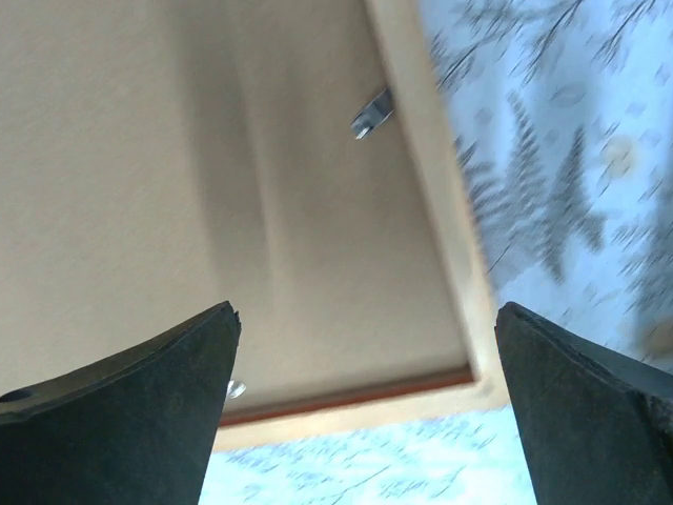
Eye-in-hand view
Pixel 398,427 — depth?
roughly 22.4 centimetres
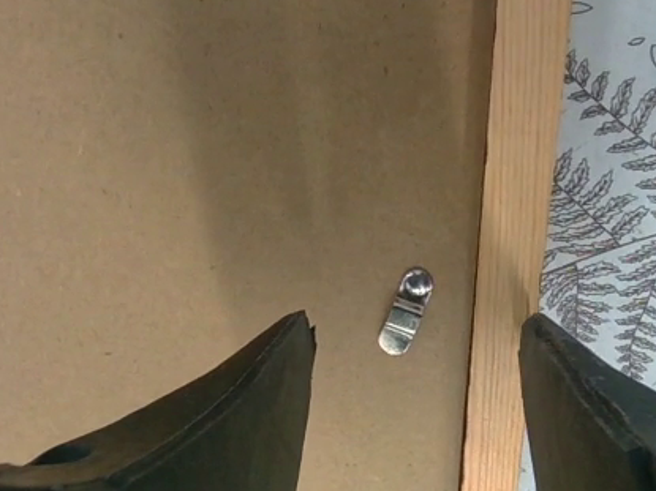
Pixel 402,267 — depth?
roughly 16.7 centimetres
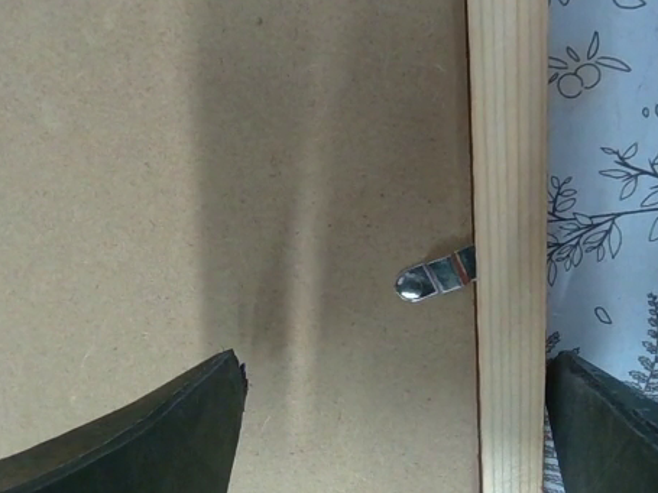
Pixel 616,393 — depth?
roughly 10.3 centimetres
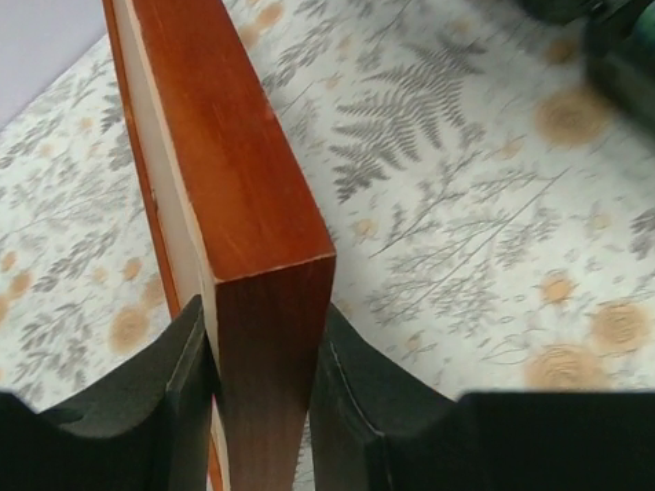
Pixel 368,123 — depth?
roughly 46.3 centimetres
